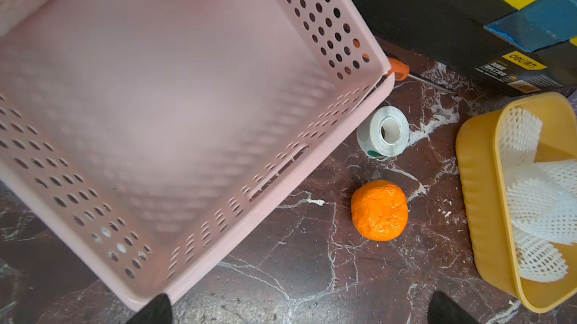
Query: alignment move for the pink basket at pixel column 151, row 114?
(A) right: 134 mm, up: 14 mm (B) left: 134 mm, up: 14 mm
Result: (B) left: 134 mm, up: 14 mm
Query: sideways offset the yellow label vs gripper
(A) right: 266 mm (B) left: 266 mm
Result: (A) right: 266 mm
Query: What is the lateral distance, with direction, from the gripper tips to the yellow plastic tub at pixel column 479, row 156?
(A) right: 220 mm (B) left: 220 mm
Result: (A) right: 220 mm
Query: Moving forward 600 mm along where it's aimed, does the hand stay short of the yellow label?
(A) No (B) Yes
Result: (A) No
Query: From the tips of the fingers, how far forward along the approach axis is the yellow plastic tub at pixel column 479, row 156?
(A) 221 mm (B) 355 mm
Result: (A) 221 mm
